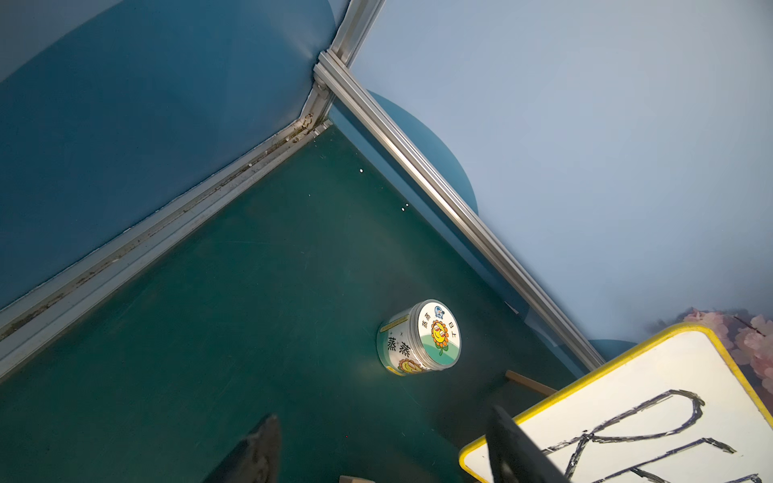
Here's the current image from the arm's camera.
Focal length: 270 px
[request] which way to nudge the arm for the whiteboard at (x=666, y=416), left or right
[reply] Right
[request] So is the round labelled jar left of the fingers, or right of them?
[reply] Right
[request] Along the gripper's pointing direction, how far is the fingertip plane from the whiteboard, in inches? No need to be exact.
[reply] 5 inches
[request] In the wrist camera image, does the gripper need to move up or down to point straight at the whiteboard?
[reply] Down
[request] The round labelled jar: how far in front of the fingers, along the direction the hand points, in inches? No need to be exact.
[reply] 7 inches
